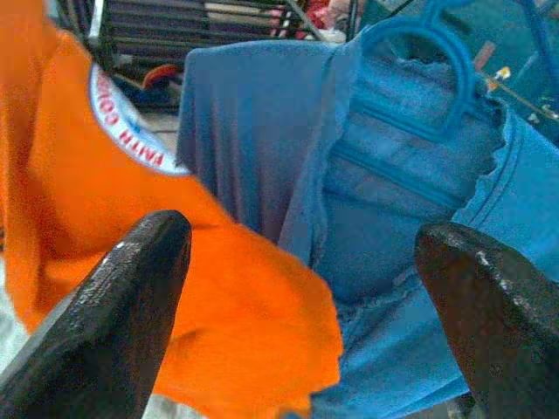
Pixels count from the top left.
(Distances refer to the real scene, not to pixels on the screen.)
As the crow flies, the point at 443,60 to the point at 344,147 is 0.09m.
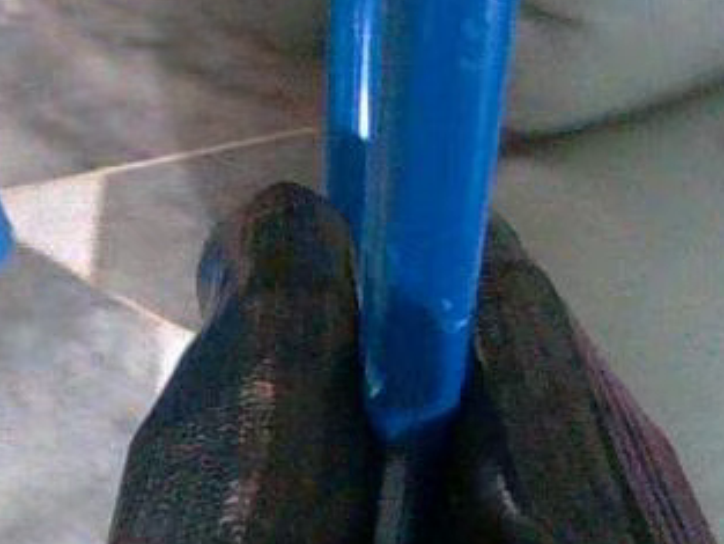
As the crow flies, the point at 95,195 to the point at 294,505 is 0.77m.
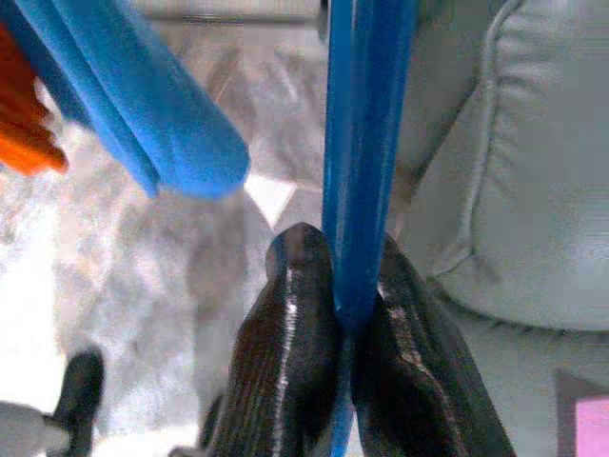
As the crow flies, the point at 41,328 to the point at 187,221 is 0.31m.
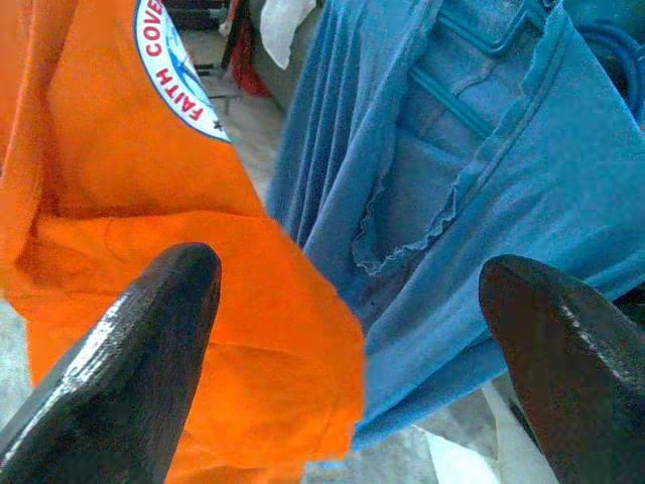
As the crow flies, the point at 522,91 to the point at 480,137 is 0.04m.
